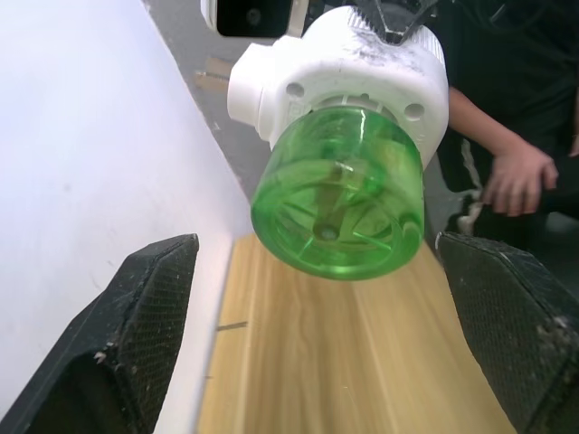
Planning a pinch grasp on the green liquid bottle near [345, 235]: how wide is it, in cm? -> 4.7
